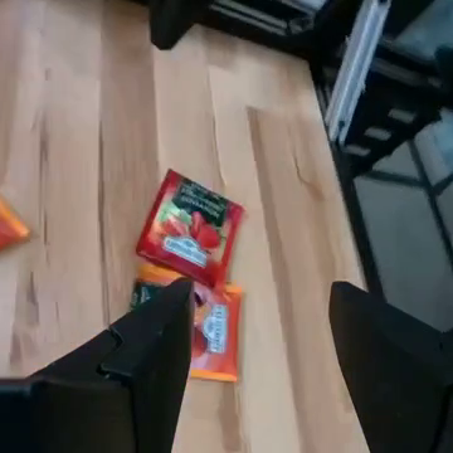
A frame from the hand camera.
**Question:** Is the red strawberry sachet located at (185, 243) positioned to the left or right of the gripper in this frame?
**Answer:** left

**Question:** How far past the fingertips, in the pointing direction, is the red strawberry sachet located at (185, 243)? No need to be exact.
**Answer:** Around 7 inches forward.

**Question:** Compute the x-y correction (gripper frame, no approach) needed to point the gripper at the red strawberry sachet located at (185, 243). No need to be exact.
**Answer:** Move 2 inches left and 2 inches down.

